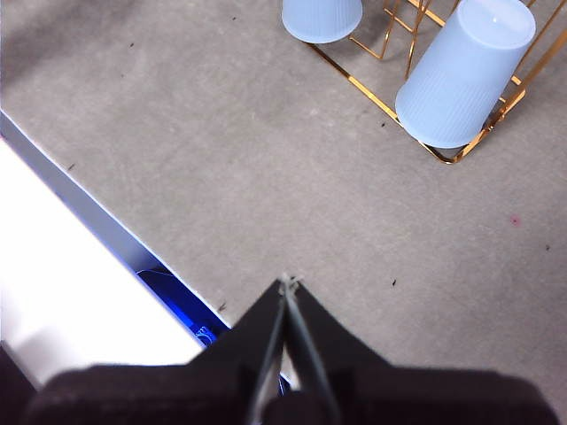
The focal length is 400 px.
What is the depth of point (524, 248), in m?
0.38
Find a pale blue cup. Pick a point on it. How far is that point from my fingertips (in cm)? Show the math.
Where the fingertips would meet: at (290, 288), depth: about 13.4 cm
Pale blue cup: at (446, 101), depth: about 32.1 cm
Forward = object depth - fingertip depth = 32.1 - 13.4 = 18.7 cm
Right of the fingertips: about 12.5 cm
Down from the fingertips: about -11.4 cm
Distance = sqrt(forward^2 + right^2 + down^2) = sqrt(18.7^2 + 12.5^2 + (-11.4)^2) = 25.2 cm
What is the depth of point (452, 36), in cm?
29.2
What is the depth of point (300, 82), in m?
0.44
